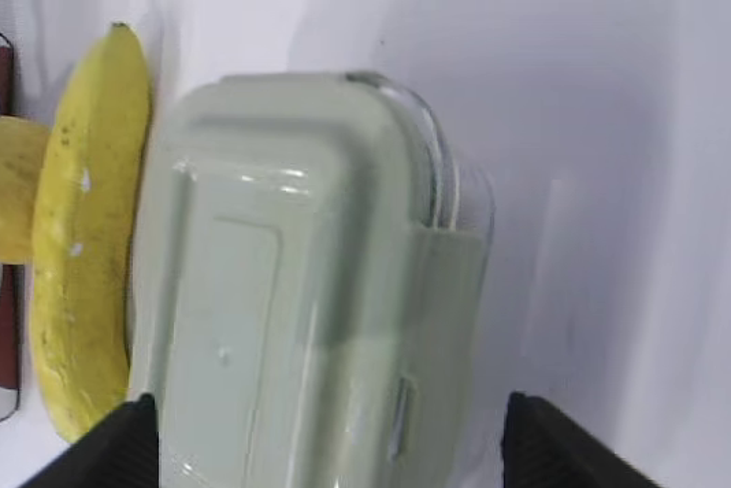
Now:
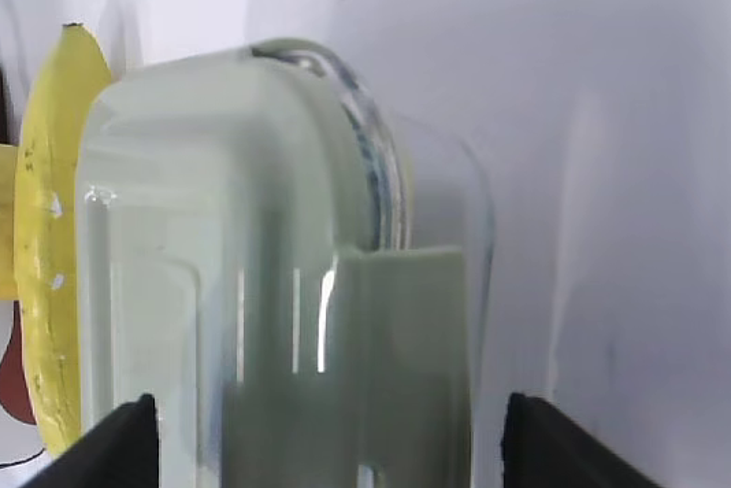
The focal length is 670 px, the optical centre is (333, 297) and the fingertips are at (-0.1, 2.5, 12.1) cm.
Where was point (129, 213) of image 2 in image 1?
[216, 186]
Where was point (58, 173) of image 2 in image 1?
[93, 151]
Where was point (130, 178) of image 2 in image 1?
[221, 159]
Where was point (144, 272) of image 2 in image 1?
[227, 229]
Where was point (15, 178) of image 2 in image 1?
[46, 151]
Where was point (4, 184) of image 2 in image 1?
[29, 155]
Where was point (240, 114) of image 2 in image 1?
[338, 121]
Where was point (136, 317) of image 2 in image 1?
[213, 265]
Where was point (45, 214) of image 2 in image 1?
[74, 186]
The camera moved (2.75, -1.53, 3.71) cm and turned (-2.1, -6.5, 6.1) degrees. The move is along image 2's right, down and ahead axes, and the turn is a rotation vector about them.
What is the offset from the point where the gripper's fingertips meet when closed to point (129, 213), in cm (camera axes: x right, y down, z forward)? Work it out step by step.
Match in image 1: (216, 186)
Lens distortion: small
With the camera's turn undone = (216, 186) rotated by (2.1, 6.5, -6.1) degrees = (280, 171)
Shift in x = 280 - 129 = 151 px
Pixels from centre = 280 - 333 = -53 px
Depth = (focal length * move right - pixels from centre * move ahead) / shift = (670 * 2.75 - (-53) * 3.71) / 151 = (1842.5 - (-196.63)) / 151 = 2039.13 / 151 = 13.5 cm
Right of the camera = (x - centre x) * depth / focal length = (129 - 333) * 13.5 / 670 = -4.1 cm
Down from the camera = (y - centre y) * depth / focal length = (213 - 297) * 13.5 / 670 = -1.7 cm
Offset = (right, down, depth) - fingertips = (-4.1, -1.7, 13.5) - (-0.1, 2.5, 12.1) = (-4.0, -4.2, 1.4) cm
If I closed now, would that point be between the fingertips? no
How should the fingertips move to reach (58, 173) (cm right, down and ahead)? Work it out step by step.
Match in image 1: (93, 151)
Lens distortion: small
With the camera's turn undone = (93, 151) rotated by (2.1, 6.5, -6.1) degrees = (159, 152)
Shift in x = 159 - 58 = 101 px
Pixels from centre = 159 - 333 = -174 px
Depth = (focal length * move right - pixels from centre * move ahead) / shift = (670 * 2.75 - (-174) * 3.71) / 101 = (1842.5 - (-645.54)) / 101 = 2488.04 / 101 = 24.6 cm
Right of the camera: about -10.0 cm
Down from the camera: about -4.5 cm
Offset = (right, down, depth) - fingertips = (-10.0, -4.5, 24.6) - (-0.1, 2.5, 12.1) = (-9.9, -7.0, 12.5) cm
If I closed now, would that point be between the fingertips? no
